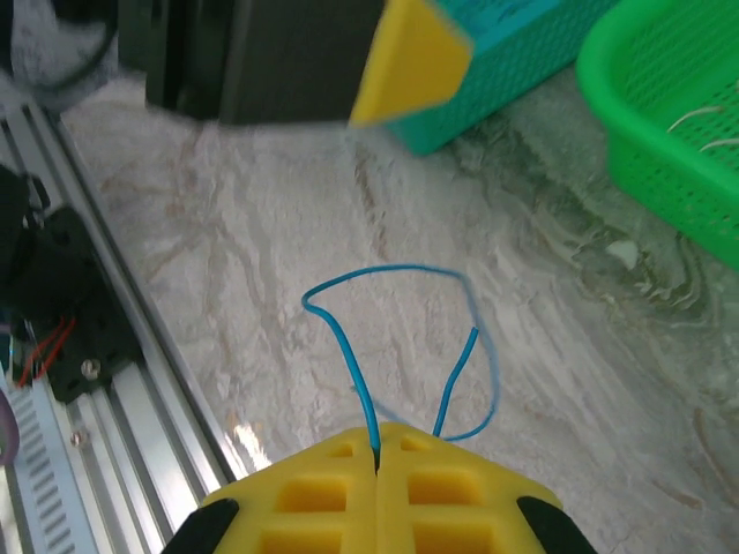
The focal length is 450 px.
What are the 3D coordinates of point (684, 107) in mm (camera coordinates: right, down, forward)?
(233, -127, 333)

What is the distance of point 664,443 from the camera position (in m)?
0.249

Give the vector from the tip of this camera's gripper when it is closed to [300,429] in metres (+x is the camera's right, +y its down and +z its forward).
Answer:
(-0.047, 0.065, 0.203)

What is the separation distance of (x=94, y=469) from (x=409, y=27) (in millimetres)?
353

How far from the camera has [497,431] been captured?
0.888ft

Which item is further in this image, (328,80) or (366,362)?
(366,362)

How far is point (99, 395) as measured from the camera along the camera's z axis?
1.126ft

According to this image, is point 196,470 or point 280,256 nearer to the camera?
point 196,470

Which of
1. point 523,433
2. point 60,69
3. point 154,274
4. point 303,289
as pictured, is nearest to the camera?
point 523,433

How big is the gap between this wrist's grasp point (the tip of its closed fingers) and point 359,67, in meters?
0.088

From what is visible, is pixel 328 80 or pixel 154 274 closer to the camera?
pixel 328 80

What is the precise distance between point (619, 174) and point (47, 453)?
17.88 inches

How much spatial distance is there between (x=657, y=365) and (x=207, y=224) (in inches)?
13.91

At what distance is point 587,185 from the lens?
0.331 meters

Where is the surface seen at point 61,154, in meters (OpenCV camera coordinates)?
(-0.337, -0.135, 0.486)

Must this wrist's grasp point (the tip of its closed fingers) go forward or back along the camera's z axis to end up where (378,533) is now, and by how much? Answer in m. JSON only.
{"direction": "back", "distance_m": 0.037}

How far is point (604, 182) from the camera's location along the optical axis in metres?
0.329

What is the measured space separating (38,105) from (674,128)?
66.9 centimetres

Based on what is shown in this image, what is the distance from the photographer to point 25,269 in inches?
12.56

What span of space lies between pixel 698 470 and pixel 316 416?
0.220 metres

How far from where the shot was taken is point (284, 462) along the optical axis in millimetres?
75

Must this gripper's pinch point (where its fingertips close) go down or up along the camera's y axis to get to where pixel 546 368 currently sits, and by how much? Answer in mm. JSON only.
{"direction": "down", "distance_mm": 22}

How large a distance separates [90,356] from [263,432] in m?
0.159

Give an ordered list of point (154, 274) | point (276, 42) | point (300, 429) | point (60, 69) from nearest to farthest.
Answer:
point (276, 42), point (300, 429), point (154, 274), point (60, 69)

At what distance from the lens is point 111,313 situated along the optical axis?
362 mm

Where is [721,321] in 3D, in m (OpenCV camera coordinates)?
(0.212, 0.027, 0.270)

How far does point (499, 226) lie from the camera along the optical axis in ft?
1.087
